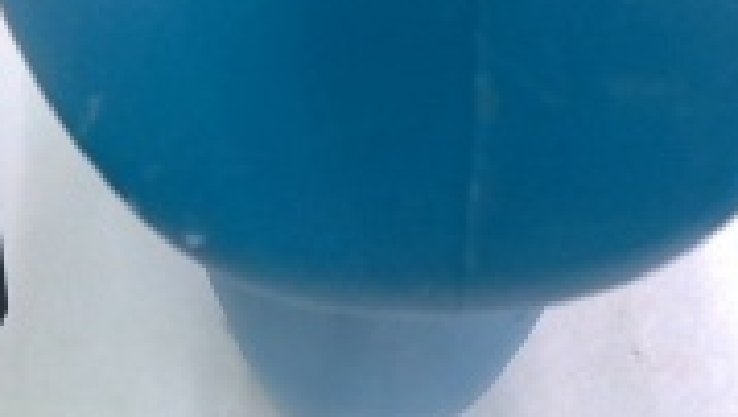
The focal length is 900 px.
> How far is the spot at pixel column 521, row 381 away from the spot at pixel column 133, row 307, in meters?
About 0.080 m.
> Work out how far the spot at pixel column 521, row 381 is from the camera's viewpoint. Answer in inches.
That's 7.3 in.
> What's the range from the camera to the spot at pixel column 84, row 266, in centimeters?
About 18.8 cm from the camera.
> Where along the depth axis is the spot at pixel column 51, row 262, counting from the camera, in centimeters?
That's 18.8 cm.
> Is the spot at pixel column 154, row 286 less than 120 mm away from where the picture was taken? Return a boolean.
false
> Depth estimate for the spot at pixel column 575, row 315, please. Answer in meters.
The spot at pixel column 575, row 315 sits about 0.188 m away.
